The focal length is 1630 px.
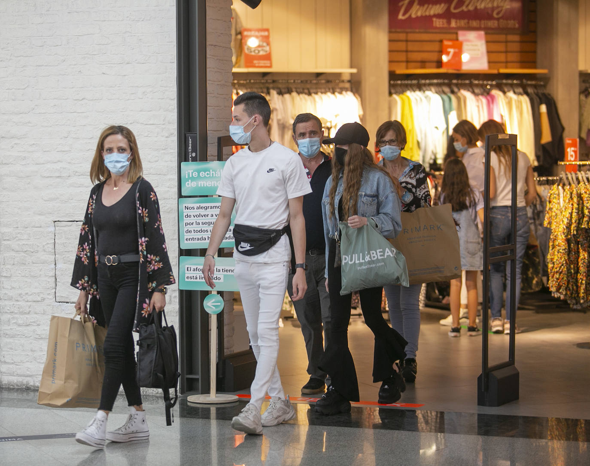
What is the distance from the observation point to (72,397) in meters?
7.57

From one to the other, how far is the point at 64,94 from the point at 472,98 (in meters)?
9.67

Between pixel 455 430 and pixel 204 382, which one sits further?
pixel 204 382

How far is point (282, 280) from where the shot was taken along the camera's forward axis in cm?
766

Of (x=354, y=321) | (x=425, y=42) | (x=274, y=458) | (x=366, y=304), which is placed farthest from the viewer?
(x=425, y=42)

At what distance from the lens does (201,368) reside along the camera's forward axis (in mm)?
9437

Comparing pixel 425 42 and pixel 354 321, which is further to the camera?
pixel 425 42

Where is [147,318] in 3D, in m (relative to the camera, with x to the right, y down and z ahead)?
(-0.67, 0.39, 7.38)

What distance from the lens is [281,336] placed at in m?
14.0

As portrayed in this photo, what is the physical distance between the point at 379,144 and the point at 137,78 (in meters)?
1.49

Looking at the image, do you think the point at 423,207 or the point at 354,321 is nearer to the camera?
the point at 423,207

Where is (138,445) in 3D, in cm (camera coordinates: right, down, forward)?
(-72, 97, 743)

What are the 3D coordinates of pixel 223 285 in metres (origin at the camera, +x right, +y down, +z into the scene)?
(-0.40, 0.29, 9.04)

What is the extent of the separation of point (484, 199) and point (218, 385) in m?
2.21

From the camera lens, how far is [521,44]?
2034 cm

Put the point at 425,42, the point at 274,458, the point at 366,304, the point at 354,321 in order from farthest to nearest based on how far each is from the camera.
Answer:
the point at 425,42 > the point at 354,321 > the point at 366,304 > the point at 274,458

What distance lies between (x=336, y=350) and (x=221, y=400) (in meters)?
0.99

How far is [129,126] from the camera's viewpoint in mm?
9586

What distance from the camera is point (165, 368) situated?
7297mm

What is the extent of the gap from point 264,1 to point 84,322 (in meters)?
11.9

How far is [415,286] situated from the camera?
991 cm

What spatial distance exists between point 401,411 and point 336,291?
764 millimetres

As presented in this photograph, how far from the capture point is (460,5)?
19.8m
